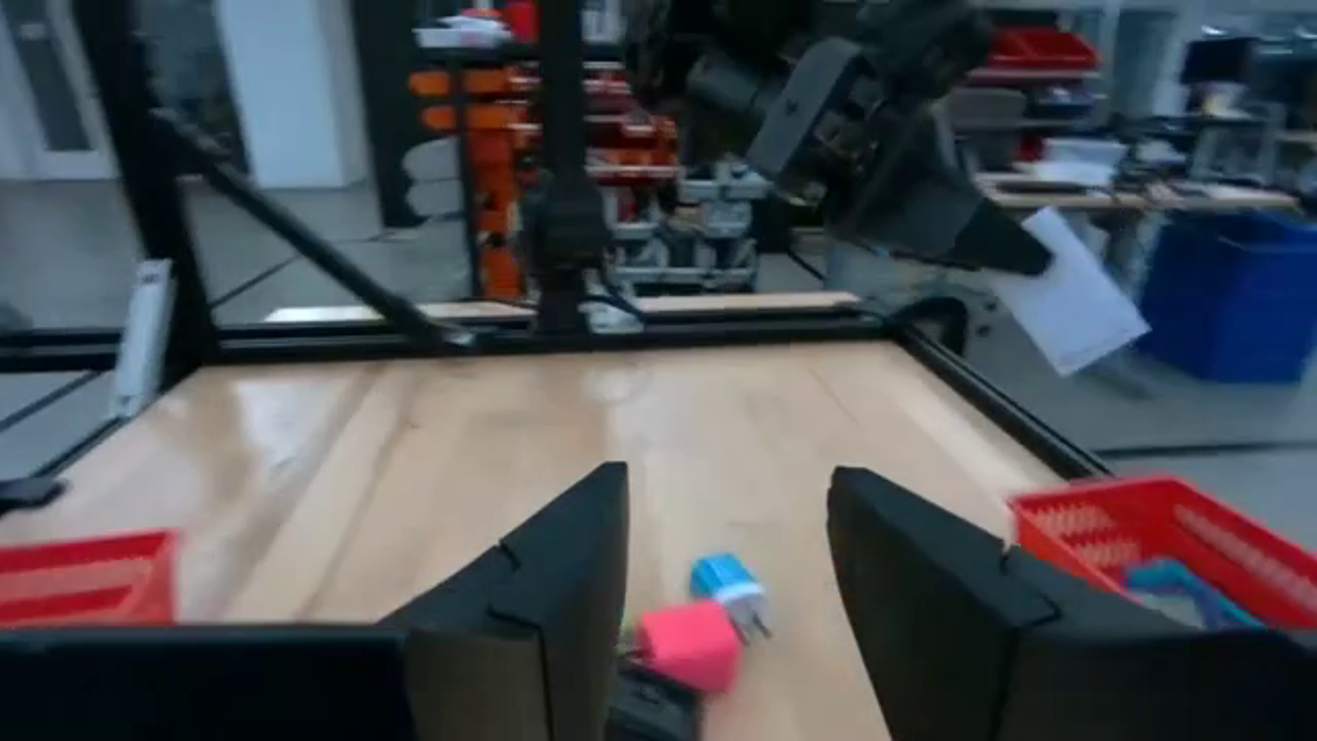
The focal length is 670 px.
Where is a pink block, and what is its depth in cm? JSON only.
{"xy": [688, 637], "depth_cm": 29.6}
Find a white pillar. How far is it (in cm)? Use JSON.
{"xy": [291, 50], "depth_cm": 412.9}
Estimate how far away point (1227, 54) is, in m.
4.044
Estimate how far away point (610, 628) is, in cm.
8.8
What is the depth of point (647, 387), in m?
0.600
